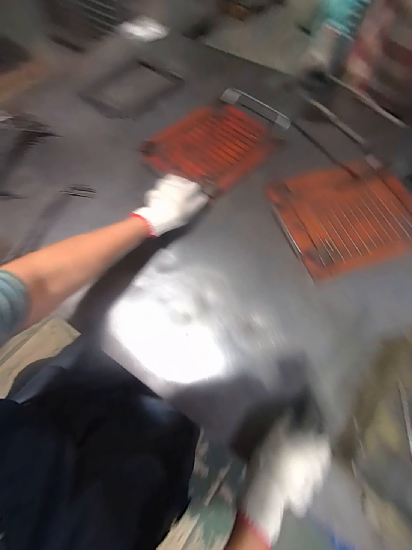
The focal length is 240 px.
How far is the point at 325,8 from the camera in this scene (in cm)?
55.0

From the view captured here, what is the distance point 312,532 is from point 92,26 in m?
3.171

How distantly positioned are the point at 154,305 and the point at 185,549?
3.047 ft

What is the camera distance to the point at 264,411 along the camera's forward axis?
39.5 centimetres

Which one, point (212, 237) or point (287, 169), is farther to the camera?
point (287, 169)

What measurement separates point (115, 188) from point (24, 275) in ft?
1.130

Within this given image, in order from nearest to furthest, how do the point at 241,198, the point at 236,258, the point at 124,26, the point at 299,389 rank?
the point at 299,389 < the point at 236,258 < the point at 241,198 < the point at 124,26

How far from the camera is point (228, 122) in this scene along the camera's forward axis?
628mm

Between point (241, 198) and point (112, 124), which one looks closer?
point (241, 198)

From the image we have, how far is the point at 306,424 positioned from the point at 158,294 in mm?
316

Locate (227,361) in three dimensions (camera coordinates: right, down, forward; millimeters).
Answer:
(37, 148, 431)

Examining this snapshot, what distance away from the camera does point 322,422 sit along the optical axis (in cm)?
35.5

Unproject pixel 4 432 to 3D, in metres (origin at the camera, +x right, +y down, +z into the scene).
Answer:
(-0.311, 0.241, 0.395)

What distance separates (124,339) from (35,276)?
188mm

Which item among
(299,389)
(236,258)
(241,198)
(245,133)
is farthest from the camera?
(245,133)

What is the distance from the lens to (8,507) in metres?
0.219

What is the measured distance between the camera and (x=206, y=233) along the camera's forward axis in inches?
19.95

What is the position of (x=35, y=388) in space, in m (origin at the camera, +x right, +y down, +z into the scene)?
(-0.312, 0.205, 0.462)

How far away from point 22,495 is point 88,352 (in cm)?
30.1

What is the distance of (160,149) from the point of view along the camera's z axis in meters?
0.586

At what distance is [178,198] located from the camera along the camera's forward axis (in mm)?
458

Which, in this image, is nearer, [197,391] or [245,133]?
[197,391]

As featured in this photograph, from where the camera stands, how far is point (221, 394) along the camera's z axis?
0.422 m
